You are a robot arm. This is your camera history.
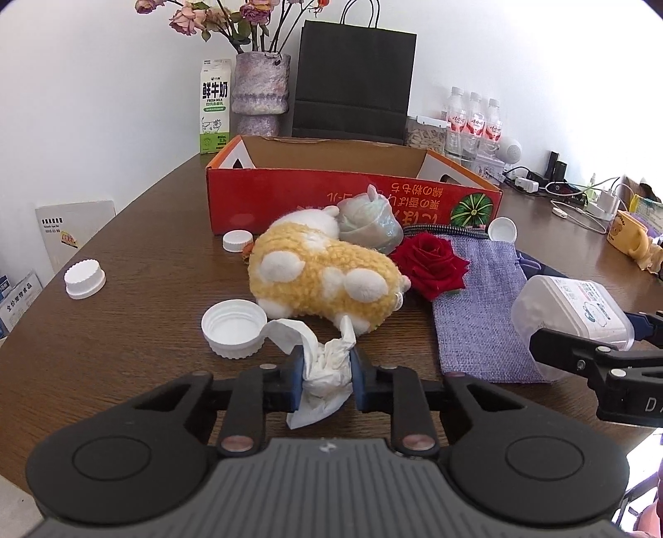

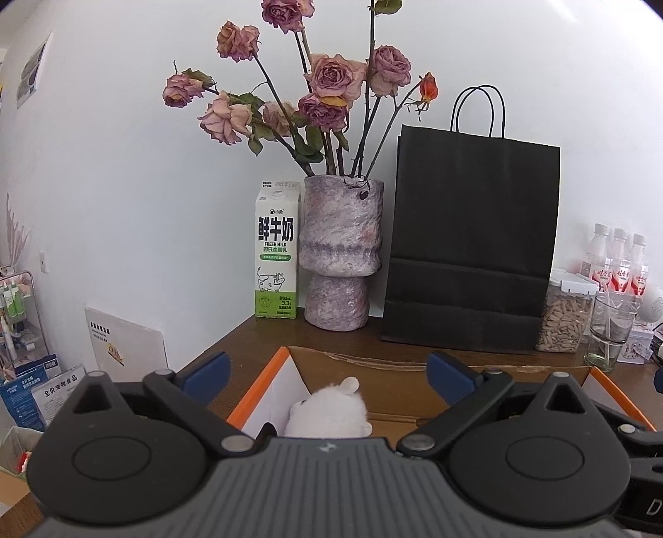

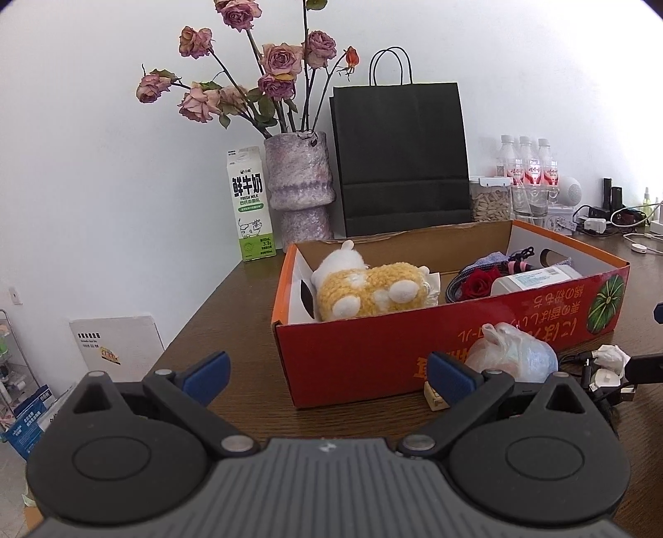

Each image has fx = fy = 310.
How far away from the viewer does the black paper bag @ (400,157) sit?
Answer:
Roughly 0.544 m
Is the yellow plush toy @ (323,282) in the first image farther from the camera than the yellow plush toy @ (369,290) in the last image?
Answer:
Nope
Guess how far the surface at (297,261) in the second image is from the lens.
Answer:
Roughly 0.508 m
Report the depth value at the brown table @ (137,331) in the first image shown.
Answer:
Roughly 0.183 m
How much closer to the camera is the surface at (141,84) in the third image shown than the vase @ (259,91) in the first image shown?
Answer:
0.162 m
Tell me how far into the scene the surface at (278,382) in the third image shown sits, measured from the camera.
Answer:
Roughly 0.242 m
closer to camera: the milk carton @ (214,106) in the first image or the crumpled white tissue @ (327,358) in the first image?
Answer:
The crumpled white tissue
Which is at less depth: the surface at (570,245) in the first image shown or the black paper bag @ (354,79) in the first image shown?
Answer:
The surface at (570,245) in the first image shown
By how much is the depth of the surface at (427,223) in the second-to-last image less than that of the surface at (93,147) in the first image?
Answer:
0.253 m
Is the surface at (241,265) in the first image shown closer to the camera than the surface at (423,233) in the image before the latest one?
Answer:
Yep
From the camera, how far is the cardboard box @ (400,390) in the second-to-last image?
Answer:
Roughly 0.267 m
